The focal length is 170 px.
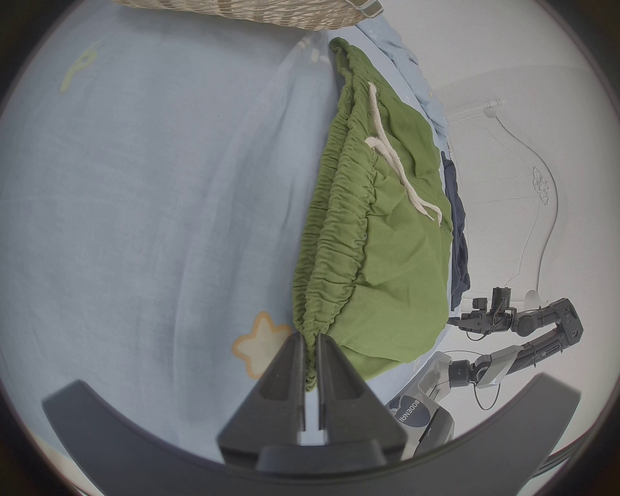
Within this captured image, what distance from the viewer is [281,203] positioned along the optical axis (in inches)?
3.65

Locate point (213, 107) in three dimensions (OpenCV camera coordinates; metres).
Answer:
(-0.052, -0.076, 0.066)

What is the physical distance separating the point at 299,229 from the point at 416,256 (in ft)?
0.312

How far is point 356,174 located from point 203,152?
3.34 inches

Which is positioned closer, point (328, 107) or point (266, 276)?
point (266, 276)

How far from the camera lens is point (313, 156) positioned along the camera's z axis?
0.108 meters

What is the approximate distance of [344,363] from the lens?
0.209 feet

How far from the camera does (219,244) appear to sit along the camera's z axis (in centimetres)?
7.1

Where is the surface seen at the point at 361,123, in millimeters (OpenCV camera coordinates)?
(38, -92, 104)

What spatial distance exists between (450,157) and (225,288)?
132.0cm

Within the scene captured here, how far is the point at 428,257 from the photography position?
0.136 m

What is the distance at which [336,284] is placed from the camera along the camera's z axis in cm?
8.9

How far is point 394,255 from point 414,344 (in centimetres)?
12.1

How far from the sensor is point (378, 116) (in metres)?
0.112

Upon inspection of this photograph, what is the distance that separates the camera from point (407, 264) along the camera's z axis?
0.115m

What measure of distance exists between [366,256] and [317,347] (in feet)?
0.191

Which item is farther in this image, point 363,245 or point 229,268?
point 363,245

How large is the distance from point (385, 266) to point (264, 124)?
0.382 feet

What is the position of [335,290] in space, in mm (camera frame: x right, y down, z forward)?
(14, 23, 89)

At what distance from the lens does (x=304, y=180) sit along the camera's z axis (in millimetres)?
102
